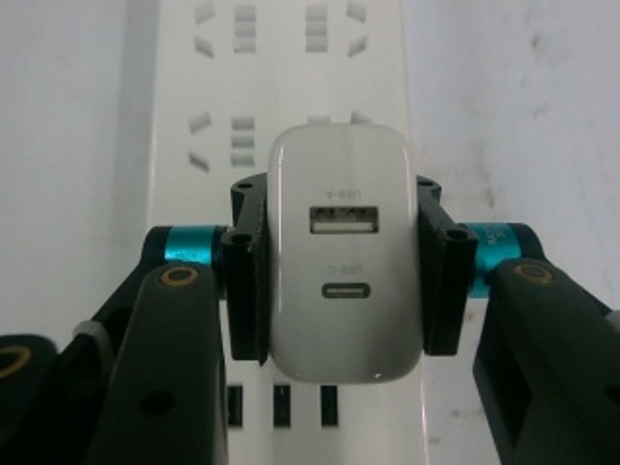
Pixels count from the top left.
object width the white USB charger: 33 mm
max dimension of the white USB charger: 59 mm
